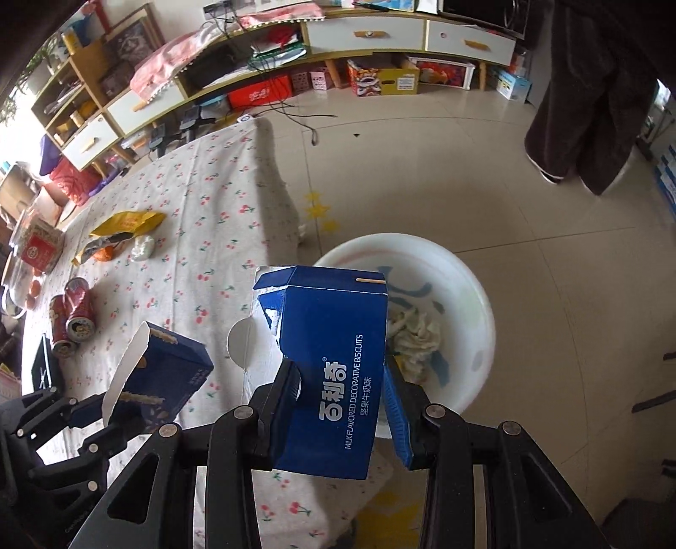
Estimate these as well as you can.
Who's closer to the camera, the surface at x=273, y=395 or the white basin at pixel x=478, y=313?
The surface at x=273, y=395
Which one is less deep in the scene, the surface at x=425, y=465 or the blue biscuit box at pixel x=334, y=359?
The surface at x=425, y=465
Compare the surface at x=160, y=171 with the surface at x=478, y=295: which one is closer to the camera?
The surface at x=478, y=295
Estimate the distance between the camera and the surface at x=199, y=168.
296mm
